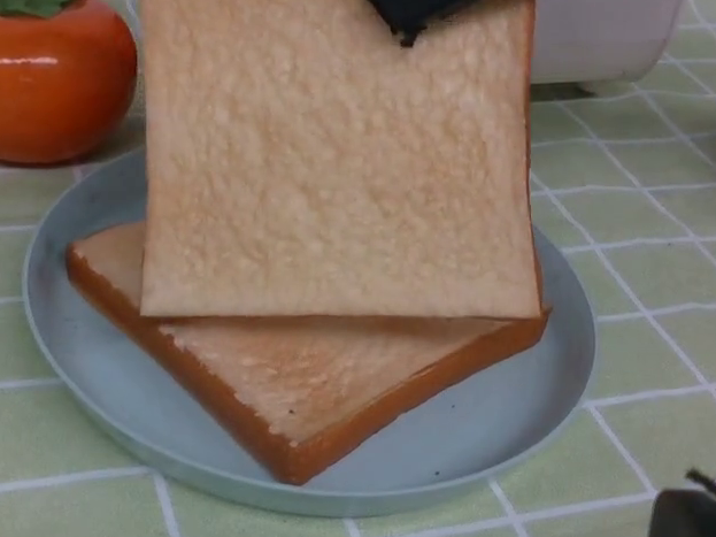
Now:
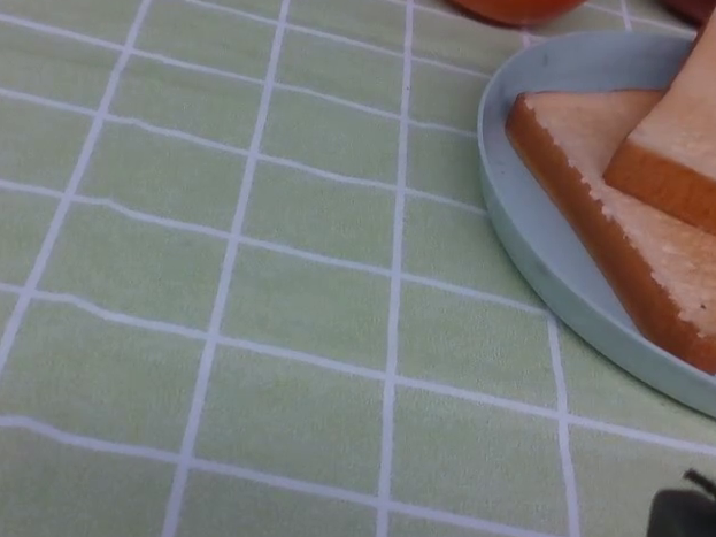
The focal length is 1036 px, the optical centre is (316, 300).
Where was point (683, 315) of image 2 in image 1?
[273, 429]
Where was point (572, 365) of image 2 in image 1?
[188, 515]
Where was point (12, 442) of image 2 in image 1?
out of view
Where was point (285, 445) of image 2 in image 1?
out of view
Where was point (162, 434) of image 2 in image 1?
out of view
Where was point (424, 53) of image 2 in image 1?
out of view
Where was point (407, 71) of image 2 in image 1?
out of view
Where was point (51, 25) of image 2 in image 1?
out of view
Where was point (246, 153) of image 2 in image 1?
out of view
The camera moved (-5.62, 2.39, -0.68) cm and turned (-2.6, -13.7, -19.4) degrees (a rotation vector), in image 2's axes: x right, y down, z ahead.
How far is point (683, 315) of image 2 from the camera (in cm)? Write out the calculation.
In image 1: (273, 429)
Lens distortion: small
Without the rotation = (273, 429) rotated by (2.6, 13.7, 19.4) degrees = (485, 404)
Parallax in x = 485 - 683 = -198 px
Pixels from centre = 485 - 316 = 169 px
Depth = (focal length · move right - pixels from centre · move ahead) / parallax = (1036 · (-5.62) - 169 · (-0.68)) / (-198) = (-5822.32 - (-114.92)) / (-198) = -5707.4 / (-198) = 28.8 cm
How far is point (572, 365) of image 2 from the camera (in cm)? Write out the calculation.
In image 1: (188, 515)
Lens distortion: small
Without the rotation = (188, 515) rotated by (2.6, 13.7, 19.4) degrees = (377, 453)
Parallax in x = 377 - 572 = -195 px
Pixels from centre = 377 - 316 = 61 px
Depth = (focal length · move right - pixels from centre · move ahead) / parallax = (1036 · (-5.62) - 61 · (-0.68)) / (-195) = (-5822.32 - (-41.48)) / (-195) = -5780.84 / (-195) = 29.6 cm
